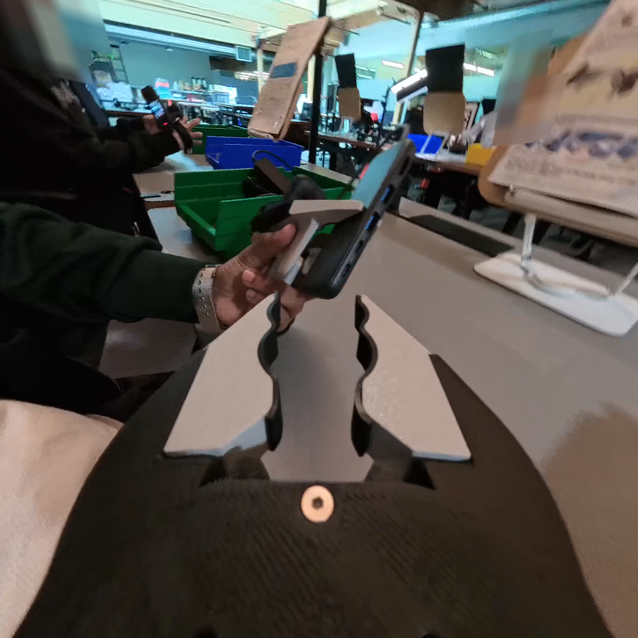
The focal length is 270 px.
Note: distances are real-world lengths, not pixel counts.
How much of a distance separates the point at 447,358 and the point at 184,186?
558 millimetres

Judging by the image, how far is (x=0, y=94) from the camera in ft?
1.99

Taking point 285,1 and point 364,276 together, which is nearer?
point 364,276

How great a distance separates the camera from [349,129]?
9.866 ft

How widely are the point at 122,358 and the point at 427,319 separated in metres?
0.85

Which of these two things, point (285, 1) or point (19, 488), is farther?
point (285, 1)

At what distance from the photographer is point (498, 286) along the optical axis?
463mm

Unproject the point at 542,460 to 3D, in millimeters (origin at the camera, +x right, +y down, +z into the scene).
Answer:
(188, 119, 225)

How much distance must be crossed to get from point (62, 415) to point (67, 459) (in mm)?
51

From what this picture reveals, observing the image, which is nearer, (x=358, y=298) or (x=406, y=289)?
(x=358, y=298)

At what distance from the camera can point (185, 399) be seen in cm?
7.5

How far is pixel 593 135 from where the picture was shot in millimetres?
345

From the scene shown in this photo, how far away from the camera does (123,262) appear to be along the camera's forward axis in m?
0.28

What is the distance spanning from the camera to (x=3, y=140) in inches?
25.11

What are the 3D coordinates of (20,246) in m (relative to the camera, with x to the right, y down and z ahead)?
(-0.286, -0.070, 0.257)

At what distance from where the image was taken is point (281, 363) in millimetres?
291

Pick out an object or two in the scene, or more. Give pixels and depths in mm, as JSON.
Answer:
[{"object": "pole", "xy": [316, 86], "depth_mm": 1439}, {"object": "white stand", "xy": [558, 294], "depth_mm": 442}]

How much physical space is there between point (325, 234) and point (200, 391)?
0.20m
